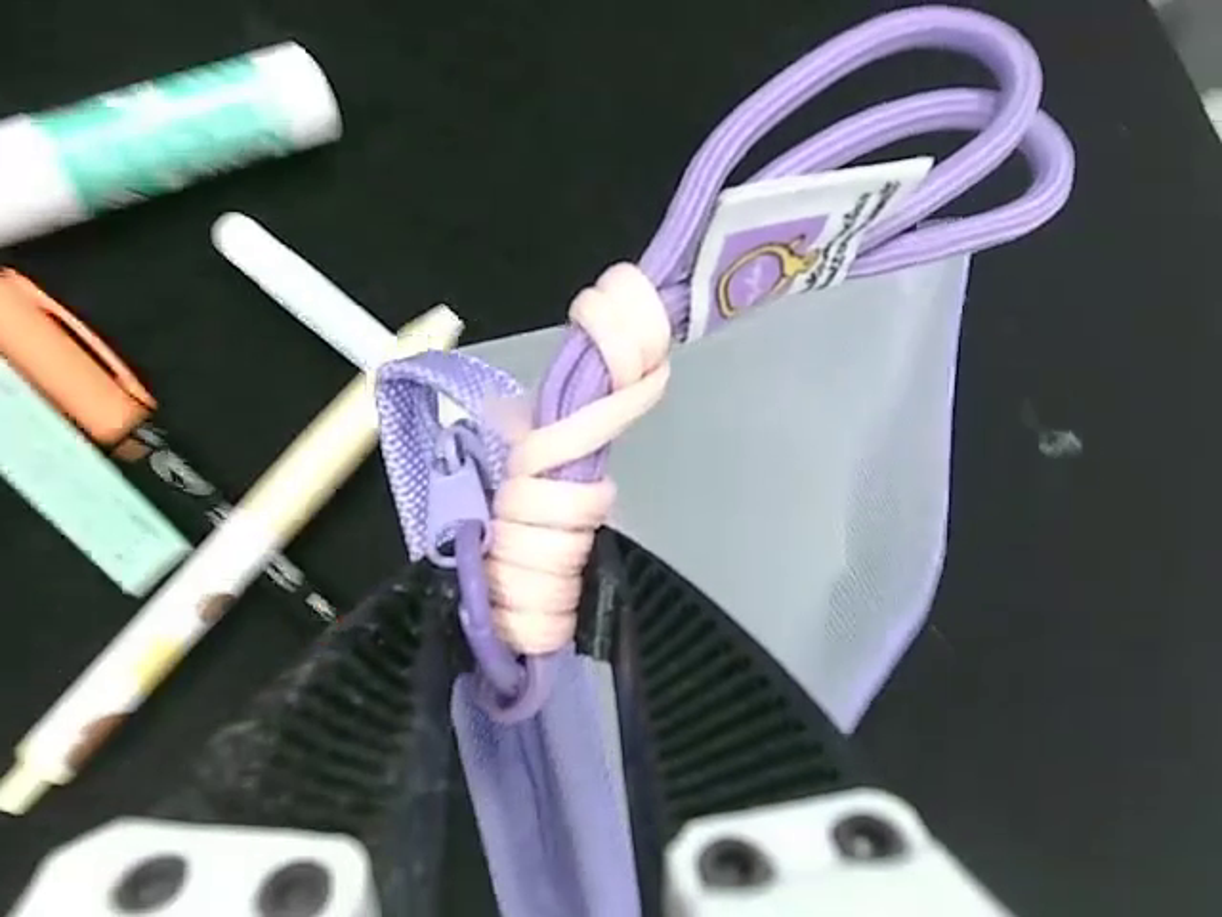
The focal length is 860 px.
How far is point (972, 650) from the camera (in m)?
0.31
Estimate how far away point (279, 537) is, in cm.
20.1
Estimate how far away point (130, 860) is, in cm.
7.1
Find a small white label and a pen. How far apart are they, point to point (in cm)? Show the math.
Small white label: pixel (783, 237), depth ~ 11.8 cm
Pen: pixel (193, 600), depth ~ 19.1 cm
Offset in the image plane ~ 13.0 cm
Depth offset = 19.1 - 11.8 = 7.3 cm
Straight-line distance = sqrt(offset in the image plane**2 + depth offset**2) = sqrt(13.0**2 + 7.3**2) = 14.9 cm
